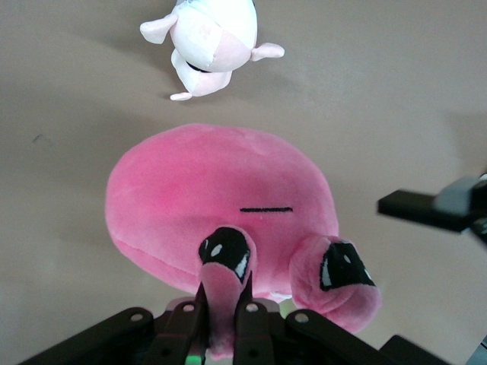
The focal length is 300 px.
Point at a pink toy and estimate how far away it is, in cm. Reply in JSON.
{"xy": [211, 204], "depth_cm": 19.0}
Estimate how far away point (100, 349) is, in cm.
9.5
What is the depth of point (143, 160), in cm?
20.3
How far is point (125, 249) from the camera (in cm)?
19.9
